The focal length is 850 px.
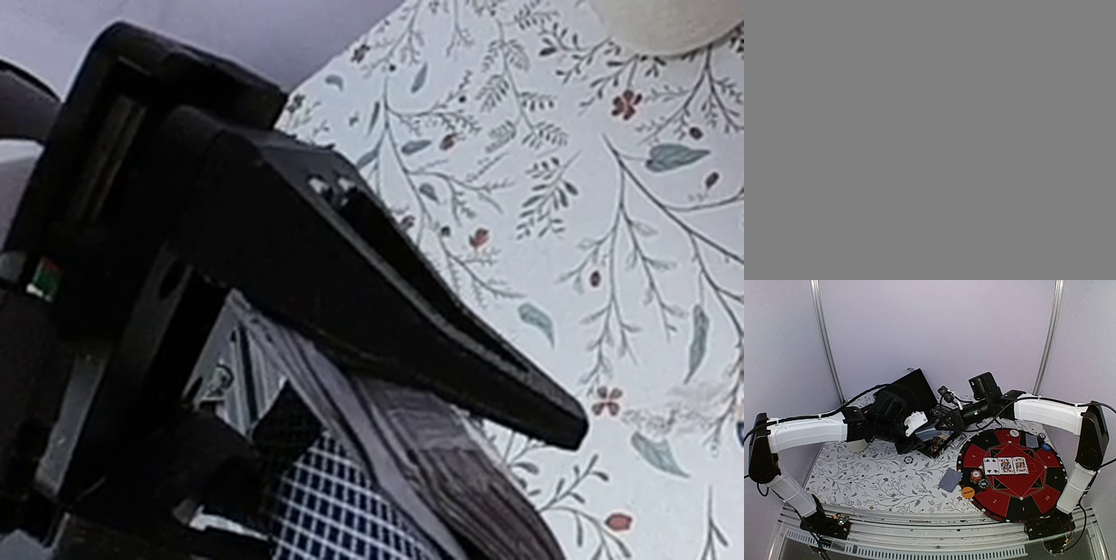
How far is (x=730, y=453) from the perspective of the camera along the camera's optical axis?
0.30m

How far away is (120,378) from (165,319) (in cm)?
1.3

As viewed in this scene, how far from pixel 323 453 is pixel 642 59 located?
1.177 ft

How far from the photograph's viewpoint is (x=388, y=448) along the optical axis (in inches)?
4.44

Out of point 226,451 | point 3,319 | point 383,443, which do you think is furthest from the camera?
point 226,451

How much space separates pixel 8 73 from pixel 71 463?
0.274 ft

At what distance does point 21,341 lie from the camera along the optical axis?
91 mm

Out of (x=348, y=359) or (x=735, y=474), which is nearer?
(x=348, y=359)

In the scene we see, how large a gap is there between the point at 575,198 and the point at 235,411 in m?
0.23

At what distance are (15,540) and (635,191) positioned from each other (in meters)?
0.53

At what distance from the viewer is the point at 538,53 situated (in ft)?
1.60

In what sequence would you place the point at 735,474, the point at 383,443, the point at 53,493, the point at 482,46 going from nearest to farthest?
the point at 383,443 < the point at 53,493 < the point at 735,474 < the point at 482,46

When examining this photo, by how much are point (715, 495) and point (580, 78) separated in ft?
0.82

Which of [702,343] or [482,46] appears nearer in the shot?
[702,343]

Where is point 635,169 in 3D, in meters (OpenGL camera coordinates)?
(0.128, 0.055, -0.399)

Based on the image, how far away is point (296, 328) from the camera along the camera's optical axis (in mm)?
131

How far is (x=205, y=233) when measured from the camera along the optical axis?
128 mm

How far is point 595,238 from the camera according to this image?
1.301ft

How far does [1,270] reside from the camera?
0.438 feet

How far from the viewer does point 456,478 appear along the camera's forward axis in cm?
10.8

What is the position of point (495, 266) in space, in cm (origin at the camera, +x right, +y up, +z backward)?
(6.3, 0.7, -42.9)

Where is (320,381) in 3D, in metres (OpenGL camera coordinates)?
(-0.008, -0.015, -0.125)

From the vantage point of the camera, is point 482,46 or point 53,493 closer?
point 53,493
